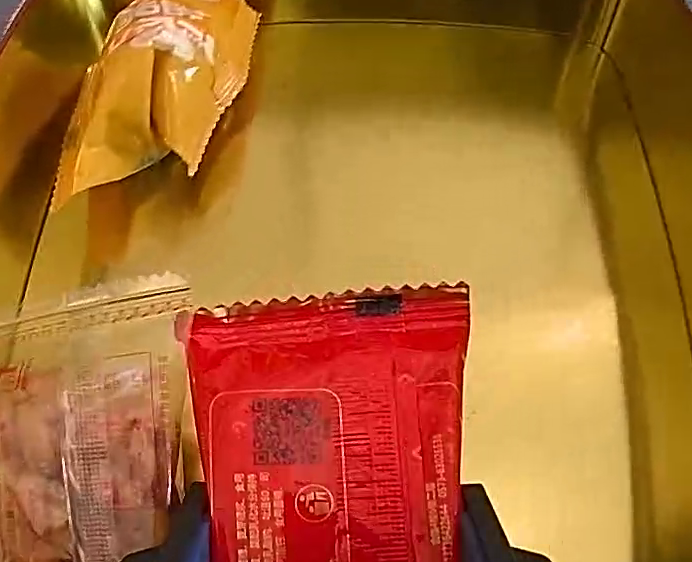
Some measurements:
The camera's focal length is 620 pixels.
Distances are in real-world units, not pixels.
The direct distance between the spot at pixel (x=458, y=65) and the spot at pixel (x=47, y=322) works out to 14.3 centimetres.
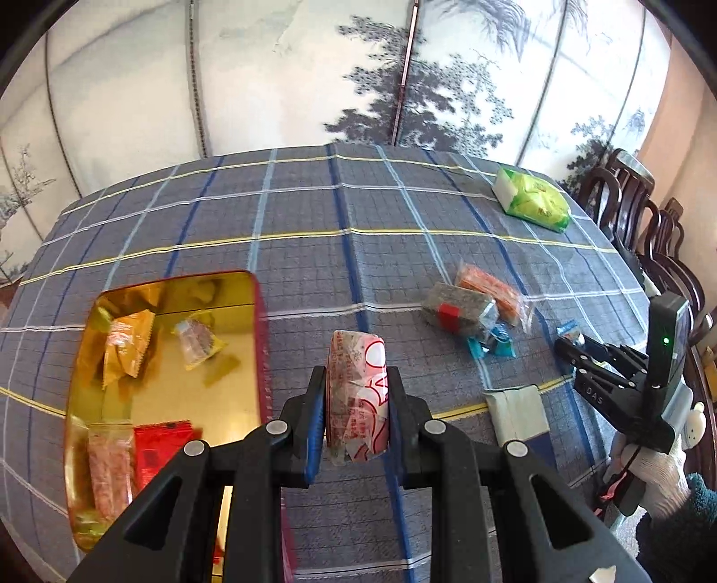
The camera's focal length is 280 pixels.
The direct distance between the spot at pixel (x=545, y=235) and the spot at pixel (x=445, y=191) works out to 19.0 centimetres.
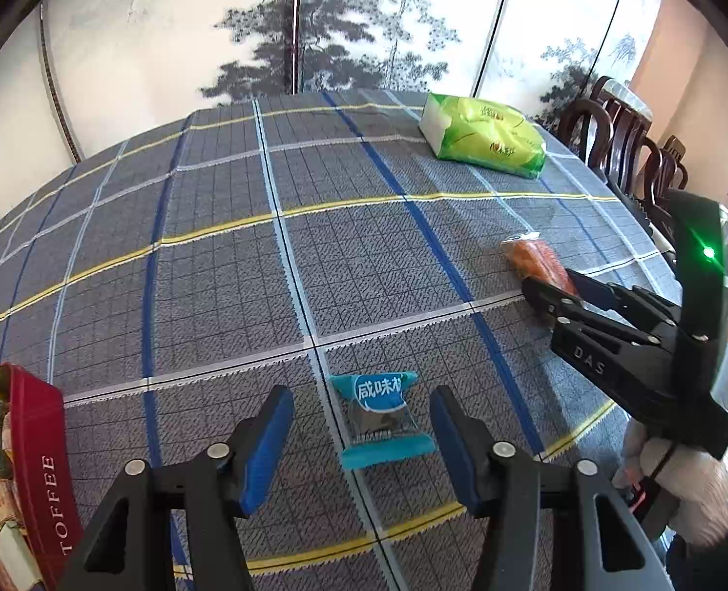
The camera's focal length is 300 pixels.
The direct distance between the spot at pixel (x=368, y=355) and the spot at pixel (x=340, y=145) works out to 22.8 centimetres.
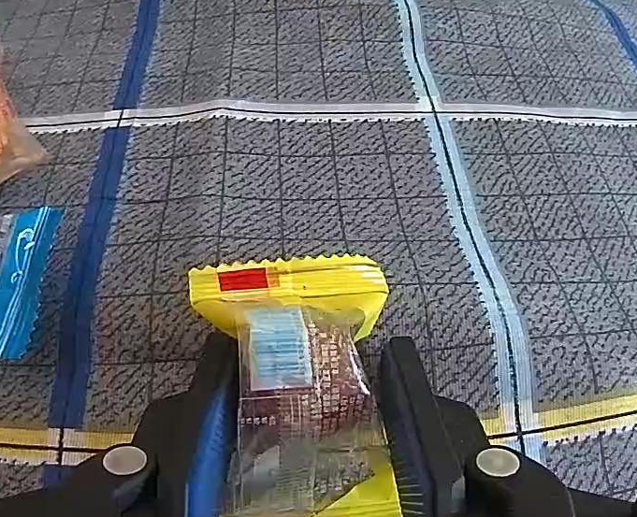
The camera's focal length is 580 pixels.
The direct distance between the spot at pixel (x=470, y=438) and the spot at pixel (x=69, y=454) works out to 8.6 centimetres.
